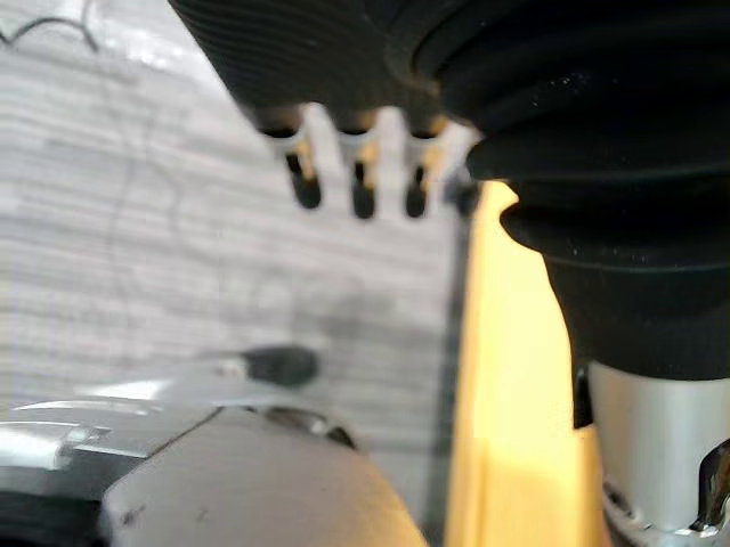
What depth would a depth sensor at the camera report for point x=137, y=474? Its depth is about 11.0 centimetres.
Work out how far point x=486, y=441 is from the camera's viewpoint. Around 40.2 centimetres.
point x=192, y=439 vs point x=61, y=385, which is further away Farther: point x=61, y=385
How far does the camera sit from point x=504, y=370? Looks like 42.4 centimetres.
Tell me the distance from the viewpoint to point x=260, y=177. Maybe 59.0 centimetres.
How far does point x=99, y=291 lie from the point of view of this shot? Looks like 48.1 centimetres.
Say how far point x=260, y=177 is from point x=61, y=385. Just about 41.0 centimetres.
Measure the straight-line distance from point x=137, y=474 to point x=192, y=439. ~2.5 centimetres
